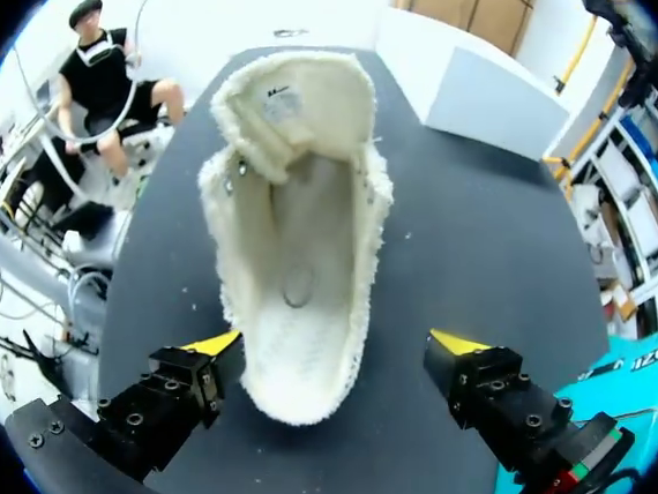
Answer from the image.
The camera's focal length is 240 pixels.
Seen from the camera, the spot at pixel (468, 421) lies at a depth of 6 centimeters.
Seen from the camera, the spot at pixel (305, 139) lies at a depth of 16 centimeters.
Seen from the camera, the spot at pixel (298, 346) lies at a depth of 15 centimeters.
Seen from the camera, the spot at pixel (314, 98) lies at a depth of 12 centimeters.
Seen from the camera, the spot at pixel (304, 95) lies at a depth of 12 centimeters.
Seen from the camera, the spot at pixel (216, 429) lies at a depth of 12 centimeters.
